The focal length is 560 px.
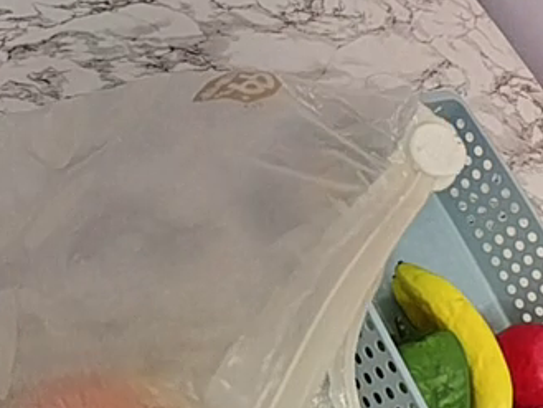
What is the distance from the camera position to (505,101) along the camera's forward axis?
66.7cm

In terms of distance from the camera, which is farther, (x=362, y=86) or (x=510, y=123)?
(x=510, y=123)

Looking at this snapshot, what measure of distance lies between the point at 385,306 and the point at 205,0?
346 millimetres

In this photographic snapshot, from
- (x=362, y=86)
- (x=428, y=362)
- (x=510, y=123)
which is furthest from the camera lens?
(x=510, y=123)

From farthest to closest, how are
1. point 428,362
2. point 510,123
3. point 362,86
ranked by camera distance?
point 510,123
point 362,86
point 428,362

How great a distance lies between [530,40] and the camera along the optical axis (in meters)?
0.772

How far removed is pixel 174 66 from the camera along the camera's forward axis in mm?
477

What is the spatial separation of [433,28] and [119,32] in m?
0.413

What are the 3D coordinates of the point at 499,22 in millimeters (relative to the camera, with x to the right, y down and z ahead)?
(369, -289, 815)

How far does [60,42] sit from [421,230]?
358mm

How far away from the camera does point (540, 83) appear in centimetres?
77.9

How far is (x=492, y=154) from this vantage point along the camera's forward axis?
1.491 ft

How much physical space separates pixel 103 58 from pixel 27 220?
169mm

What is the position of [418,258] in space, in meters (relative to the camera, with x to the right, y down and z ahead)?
(0.127, 0.047, 0.469)

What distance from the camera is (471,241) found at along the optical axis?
1.608 ft

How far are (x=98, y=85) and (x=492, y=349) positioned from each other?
1.206ft

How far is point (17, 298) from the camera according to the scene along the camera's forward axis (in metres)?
0.330

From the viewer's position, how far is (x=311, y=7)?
0.601 metres

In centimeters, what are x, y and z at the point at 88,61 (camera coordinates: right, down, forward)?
(-15.5, -12.0, 44.5)

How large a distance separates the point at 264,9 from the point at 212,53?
0.106m

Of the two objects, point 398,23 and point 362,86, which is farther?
point 398,23

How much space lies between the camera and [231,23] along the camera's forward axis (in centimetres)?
53.6
